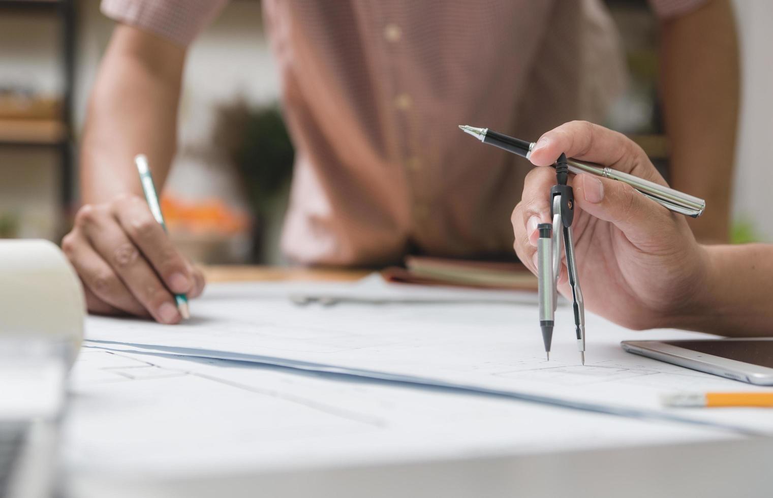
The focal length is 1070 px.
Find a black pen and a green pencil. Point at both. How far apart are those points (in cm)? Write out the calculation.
Black pen: at (593, 168), depth ≈ 58.9 cm
Green pencil: at (158, 217), depth ≈ 77.7 cm
Gap in the image plane ≈ 28.1 cm
Depth gap = 77.7 − 58.9 = 18.8 cm
Straight-line distance = √(gap in the image plane² + depth gap²) = √(28.1² + 18.8²) = 33.8 cm
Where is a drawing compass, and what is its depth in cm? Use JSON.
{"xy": [554, 259], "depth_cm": 56.4}
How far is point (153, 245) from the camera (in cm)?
73.0
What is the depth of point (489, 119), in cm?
109.4
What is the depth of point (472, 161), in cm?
112.7
